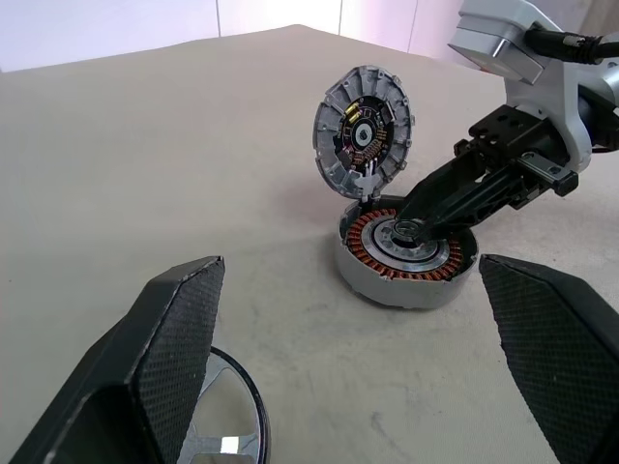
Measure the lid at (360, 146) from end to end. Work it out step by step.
Real span ≈ 8.4 cm
Edge pixels: (353, 197), (372, 66)
Apparent span = √((372 − 353)² + (197 − 66)²) = 132 px
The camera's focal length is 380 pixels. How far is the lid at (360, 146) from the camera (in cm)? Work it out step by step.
Depth = focal length × real span ÷ apparent span = 380 × 8.4 ÷ 132 = 24.2 cm
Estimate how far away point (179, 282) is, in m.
0.075
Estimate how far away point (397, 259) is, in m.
0.234
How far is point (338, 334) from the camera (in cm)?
21.8
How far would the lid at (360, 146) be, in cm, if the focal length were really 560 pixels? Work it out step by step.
Depth = focal length × real span ÷ apparent span = 560 × 8.4 ÷ 132 = 35.6 cm
